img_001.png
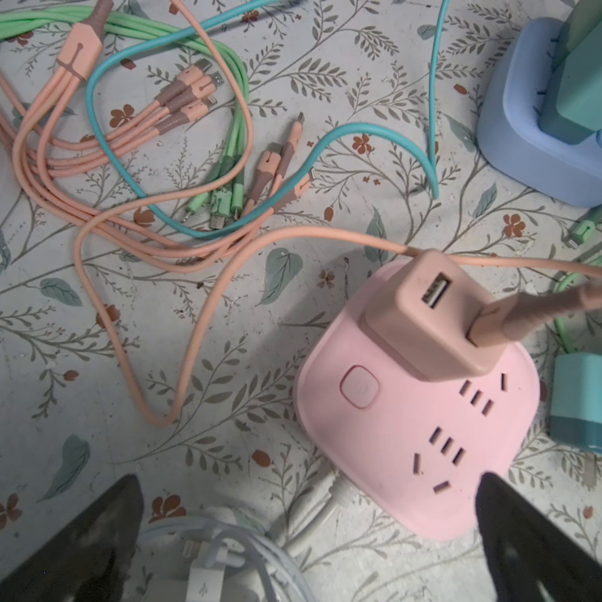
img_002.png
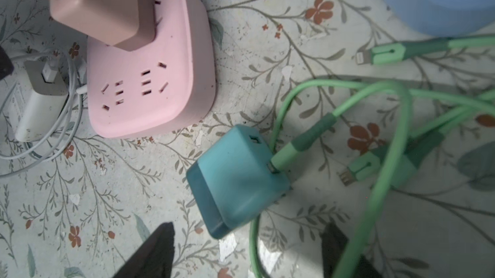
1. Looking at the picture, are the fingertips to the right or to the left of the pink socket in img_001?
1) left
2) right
1
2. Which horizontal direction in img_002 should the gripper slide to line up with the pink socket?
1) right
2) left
2
